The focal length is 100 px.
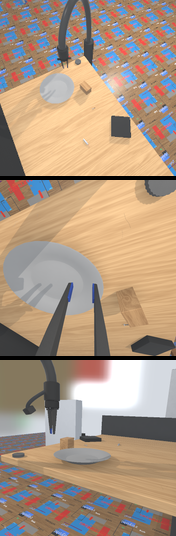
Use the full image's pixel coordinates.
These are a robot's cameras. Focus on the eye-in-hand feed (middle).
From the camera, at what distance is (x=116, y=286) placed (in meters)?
0.257

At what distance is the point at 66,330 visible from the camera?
1.406 feet

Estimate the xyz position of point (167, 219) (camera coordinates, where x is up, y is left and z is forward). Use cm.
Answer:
(8.3, -13.5, 16.2)

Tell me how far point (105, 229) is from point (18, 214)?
0.534 feet

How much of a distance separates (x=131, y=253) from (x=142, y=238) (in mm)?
36

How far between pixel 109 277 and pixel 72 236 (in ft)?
0.434

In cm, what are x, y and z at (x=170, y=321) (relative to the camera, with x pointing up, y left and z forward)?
(-18.5, -28.6, 33.1)

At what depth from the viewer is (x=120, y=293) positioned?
25.5 centimetres

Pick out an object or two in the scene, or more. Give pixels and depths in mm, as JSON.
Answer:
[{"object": "plate", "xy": [51, 276], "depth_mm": 248}, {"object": "box", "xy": [152, 346], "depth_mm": 397}, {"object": "block", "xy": [131, 308], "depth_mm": 212}]

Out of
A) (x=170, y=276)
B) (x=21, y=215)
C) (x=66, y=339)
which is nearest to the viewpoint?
(x=21, y=215)

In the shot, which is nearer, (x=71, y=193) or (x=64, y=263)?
(x=71, y=193)

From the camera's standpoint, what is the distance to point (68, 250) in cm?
18.4

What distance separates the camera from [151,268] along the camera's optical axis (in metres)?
0.218

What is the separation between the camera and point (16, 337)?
47.9 centimetres

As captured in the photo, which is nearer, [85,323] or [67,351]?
[85,323]

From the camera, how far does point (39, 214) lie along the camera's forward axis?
17.2 centimetres

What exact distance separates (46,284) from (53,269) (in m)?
0.062

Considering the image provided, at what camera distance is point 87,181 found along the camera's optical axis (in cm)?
14.2
